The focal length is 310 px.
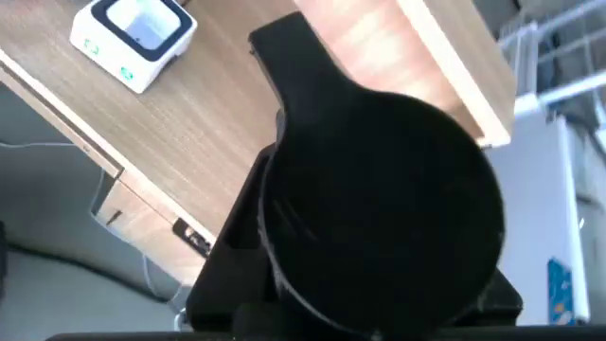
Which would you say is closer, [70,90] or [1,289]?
[70,90]

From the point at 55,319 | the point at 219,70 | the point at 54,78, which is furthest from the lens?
the point at 55,319

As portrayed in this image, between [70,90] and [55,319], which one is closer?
[70,90]

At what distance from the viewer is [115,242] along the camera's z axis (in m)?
0.962

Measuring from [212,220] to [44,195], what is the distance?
0.757 meters

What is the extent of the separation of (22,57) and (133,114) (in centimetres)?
12.2

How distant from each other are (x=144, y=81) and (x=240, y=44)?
21.9 centimetres

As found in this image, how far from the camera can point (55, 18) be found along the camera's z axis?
0.369 meters

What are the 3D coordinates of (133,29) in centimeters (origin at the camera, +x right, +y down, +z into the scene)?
(-19.9, -16.4, 36.1)

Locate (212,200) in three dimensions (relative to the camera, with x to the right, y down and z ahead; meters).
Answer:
(-0.125, 0.046, 0.435)

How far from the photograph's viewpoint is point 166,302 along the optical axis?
100.3 centimetres

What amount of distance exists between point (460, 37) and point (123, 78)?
1.516 feet

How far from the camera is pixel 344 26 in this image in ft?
2.010

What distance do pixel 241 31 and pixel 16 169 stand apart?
79.4 cm

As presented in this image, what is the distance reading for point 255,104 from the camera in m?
0.521

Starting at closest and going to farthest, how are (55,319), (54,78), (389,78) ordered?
1. (54,78)
2. (389,78)
3. (55,319)

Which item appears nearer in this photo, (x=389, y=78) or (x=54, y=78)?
(x=54, y=78)

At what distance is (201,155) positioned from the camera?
0.440 m

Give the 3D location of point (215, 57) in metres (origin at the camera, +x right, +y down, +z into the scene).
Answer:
(-0.138, -0.180, 0.495)

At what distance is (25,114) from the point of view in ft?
2.920

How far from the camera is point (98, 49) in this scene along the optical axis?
0.357 m

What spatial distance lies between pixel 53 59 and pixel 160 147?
0.503ft

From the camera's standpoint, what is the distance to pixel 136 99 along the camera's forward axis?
40.4 centimetres
